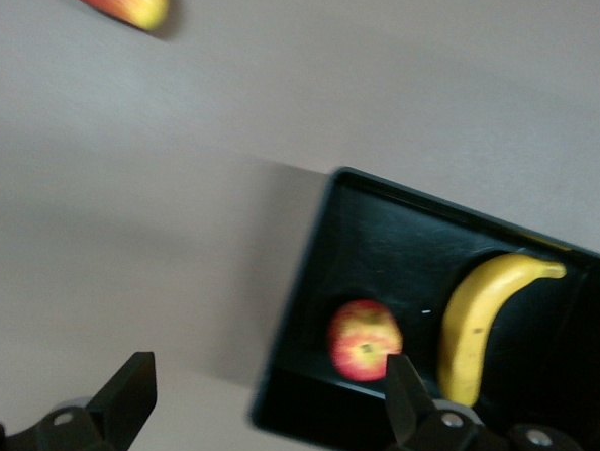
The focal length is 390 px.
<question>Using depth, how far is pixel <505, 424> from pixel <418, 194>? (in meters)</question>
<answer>roughly 0.322 meters</answer>
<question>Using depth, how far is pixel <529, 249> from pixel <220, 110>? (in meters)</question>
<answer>roughly 0.358 meters</answer>
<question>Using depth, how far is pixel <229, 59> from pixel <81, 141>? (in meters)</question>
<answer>roughly 0.175 meters</answer>
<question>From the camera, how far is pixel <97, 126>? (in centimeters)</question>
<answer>Close to 39.8 centimeters.</answer>
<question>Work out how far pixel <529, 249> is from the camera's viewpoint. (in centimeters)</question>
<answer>Pixel <529, 249> sits about 42.1 centimeters away.</answer>
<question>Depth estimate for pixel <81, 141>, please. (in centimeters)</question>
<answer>Estimated at 40.0 centimeters.</answer>
